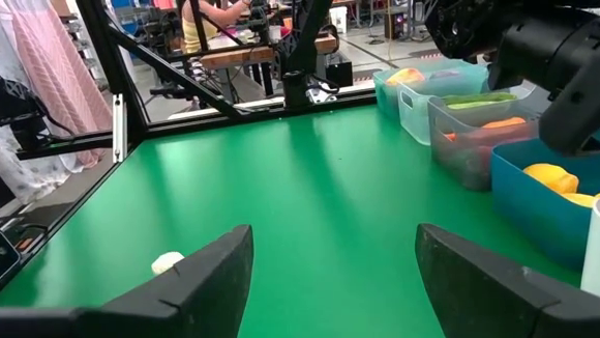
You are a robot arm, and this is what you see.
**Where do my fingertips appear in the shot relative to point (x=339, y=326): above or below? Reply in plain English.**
In the shot, the fingertips are above point (x=339, y=326).

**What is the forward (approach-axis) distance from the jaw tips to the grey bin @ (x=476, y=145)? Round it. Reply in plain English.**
The grey bin @ (x=476, y=145): 27 cm.

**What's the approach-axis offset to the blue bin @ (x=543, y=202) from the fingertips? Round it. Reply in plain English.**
About 16 cm.

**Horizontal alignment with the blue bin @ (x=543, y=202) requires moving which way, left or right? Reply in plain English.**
The blue bin @ (x=543, y=202)? right.

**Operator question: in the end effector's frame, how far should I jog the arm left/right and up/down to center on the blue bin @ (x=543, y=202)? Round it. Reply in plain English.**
You'd move 20 cm right and 6 cm down.

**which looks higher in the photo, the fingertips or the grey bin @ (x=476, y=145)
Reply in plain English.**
The grey bin @ (x=476, y=145) is higher in the photo.

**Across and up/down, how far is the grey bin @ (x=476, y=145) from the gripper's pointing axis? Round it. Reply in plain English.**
It's 19 cm right and 3 cm down.

